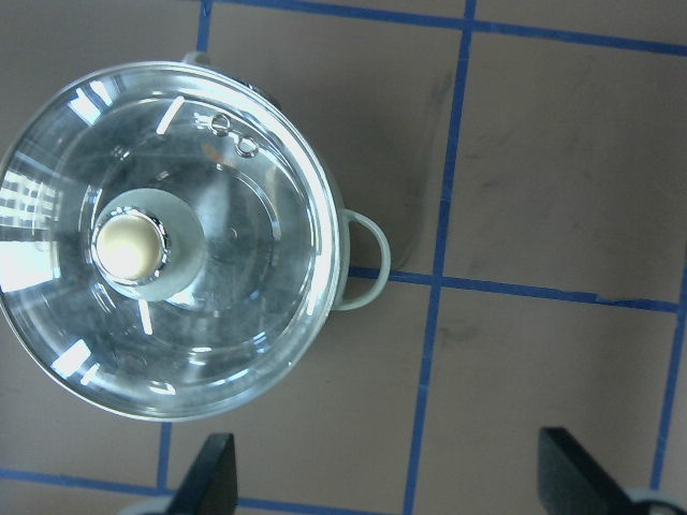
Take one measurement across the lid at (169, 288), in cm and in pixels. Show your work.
Actual span ≈ 24.3 cm
Opposite edges: (169, 62), (169, 418)
Span in the image = 418 − 62 = 356 px
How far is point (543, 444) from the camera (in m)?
0.141
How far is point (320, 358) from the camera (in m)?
0.477
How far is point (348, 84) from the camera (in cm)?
45.8
